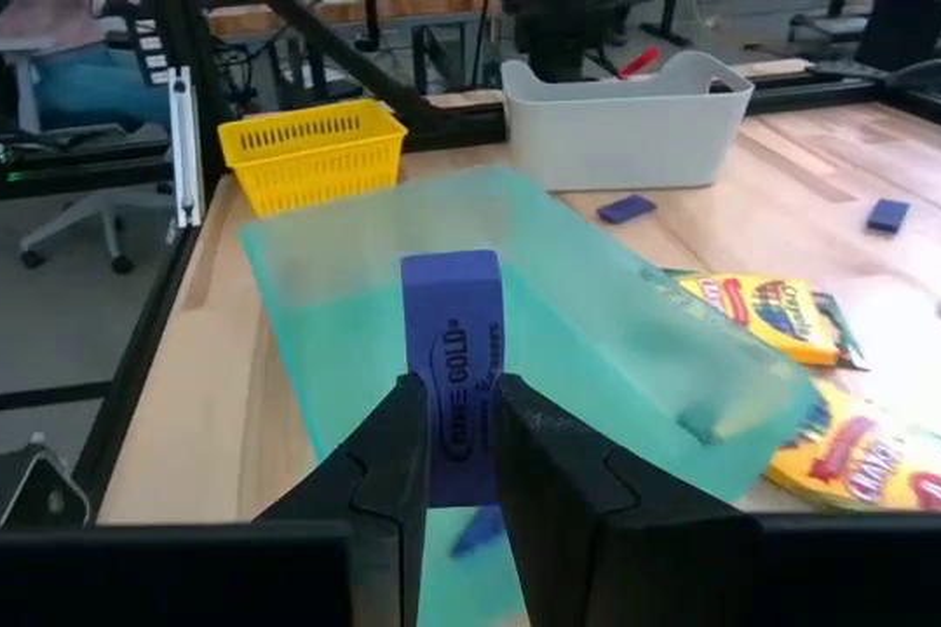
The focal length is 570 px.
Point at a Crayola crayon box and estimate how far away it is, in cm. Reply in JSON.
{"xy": [861, 462], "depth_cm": 24.7}
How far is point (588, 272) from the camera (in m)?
0.346
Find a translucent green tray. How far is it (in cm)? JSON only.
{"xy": [624, 349], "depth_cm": 32.6}
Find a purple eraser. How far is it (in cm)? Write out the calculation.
Location: (450, 279)
Edges: (449, 254), (466, 506)
Apparent size = √((466 - 449)² + (506 - 254)²) = 253 px
True size ≈ 4.7 cm
Depth = focal length · true size / apparent size = 570 · 4.7 / 253 = 10.6 cm
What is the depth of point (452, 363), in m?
0.103
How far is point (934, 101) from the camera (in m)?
0.573
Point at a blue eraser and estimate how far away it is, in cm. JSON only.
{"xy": [629, 208], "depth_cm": 46.5}
